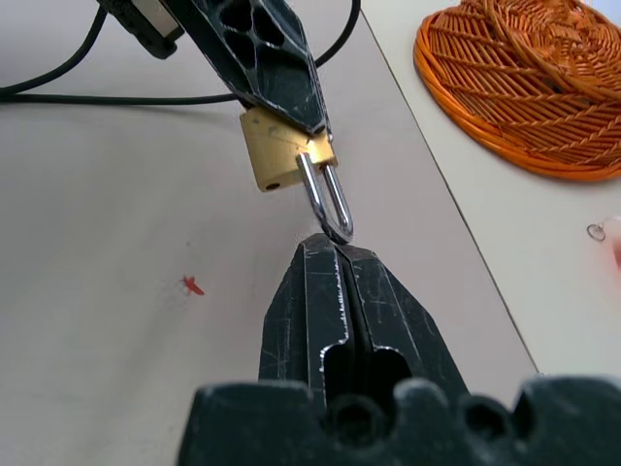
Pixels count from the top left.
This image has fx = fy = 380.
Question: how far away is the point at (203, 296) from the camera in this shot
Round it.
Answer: 0.22 meters

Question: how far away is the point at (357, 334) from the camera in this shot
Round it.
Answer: 0.07 meters

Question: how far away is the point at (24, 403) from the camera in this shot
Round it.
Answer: 0.17 meters

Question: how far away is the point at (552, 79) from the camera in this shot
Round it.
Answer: 0.35 meters

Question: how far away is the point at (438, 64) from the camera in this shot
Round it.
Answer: 0.39 meters

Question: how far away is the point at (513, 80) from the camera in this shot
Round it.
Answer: 0.36 meters

